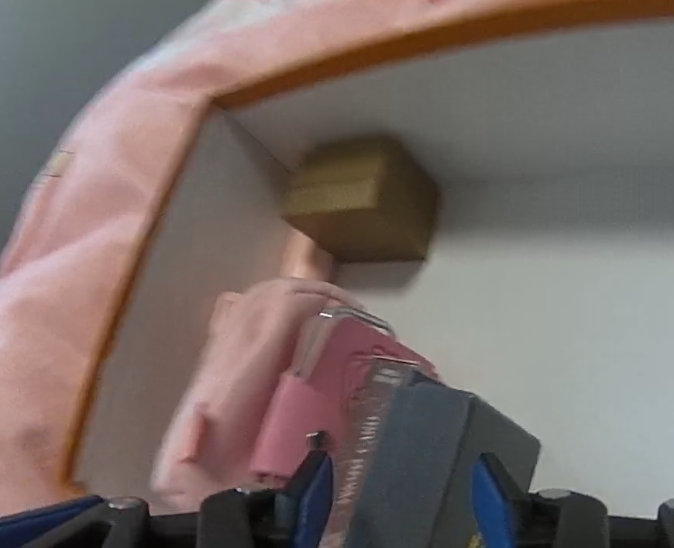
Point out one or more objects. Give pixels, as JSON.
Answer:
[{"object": "grey case", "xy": [431, 496]}]

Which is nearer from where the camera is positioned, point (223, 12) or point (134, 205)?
point (134, 205)

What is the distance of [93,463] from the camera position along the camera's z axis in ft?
0.81

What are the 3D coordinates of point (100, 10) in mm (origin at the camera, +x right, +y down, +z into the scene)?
(-606, -665, 1271)

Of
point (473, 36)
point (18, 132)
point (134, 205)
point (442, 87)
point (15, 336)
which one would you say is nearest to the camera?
point (473, 36)

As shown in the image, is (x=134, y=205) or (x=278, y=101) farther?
(x=134, y=205)

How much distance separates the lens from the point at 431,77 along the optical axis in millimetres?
247

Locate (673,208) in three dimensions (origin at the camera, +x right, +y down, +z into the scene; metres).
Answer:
(0.157, -0.034, 0.241)

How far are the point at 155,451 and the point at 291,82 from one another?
196 mm

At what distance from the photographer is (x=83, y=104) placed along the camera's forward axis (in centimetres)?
130.8

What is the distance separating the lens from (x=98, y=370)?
0.841 ft

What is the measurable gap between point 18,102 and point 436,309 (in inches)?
50.47

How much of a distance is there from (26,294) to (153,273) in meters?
0.09

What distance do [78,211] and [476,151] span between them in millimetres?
250

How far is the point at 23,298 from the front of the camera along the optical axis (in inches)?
11.84

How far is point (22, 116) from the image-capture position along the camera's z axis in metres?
1.21

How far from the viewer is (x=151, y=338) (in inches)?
11.06

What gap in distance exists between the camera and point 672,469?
19.4 cm
